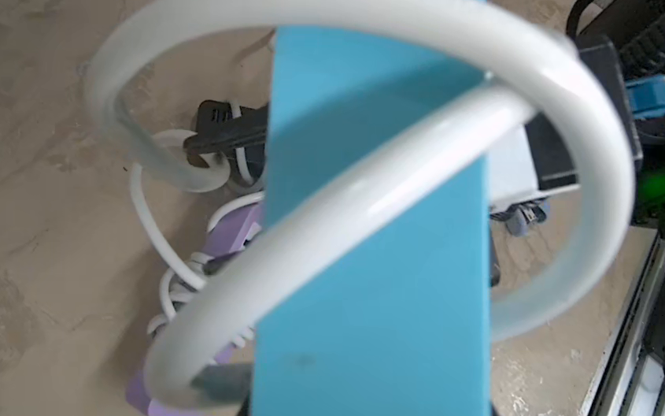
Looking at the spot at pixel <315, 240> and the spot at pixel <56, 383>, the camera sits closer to the spot at pixel <315, 240>.
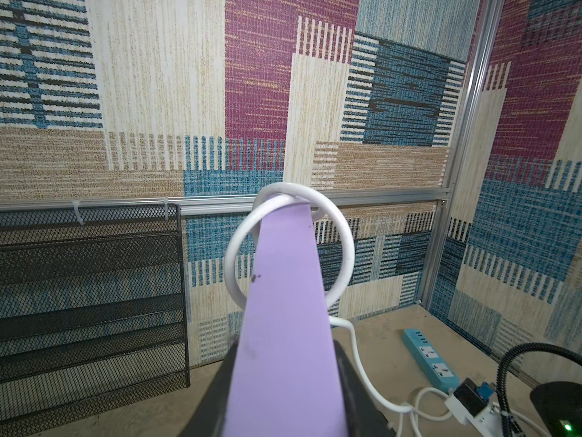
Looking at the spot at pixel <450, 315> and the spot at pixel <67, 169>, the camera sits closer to the spot at pixel <67, 169>.
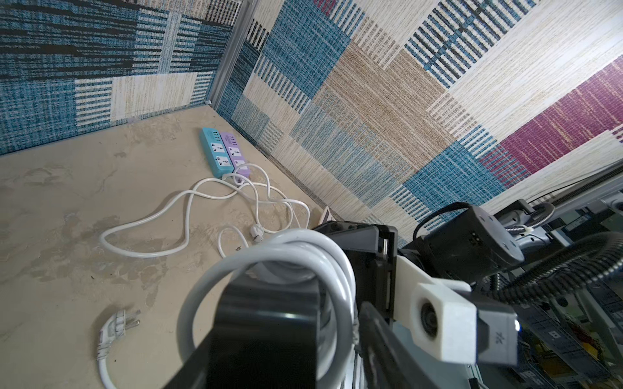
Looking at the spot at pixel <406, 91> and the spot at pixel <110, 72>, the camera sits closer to the spot at pixel <110, 72>.
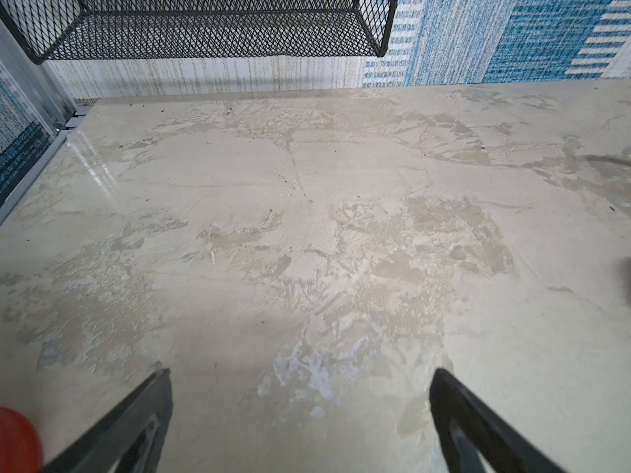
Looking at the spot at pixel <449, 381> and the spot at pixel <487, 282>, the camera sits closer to the spot at pixel <449, 381>.
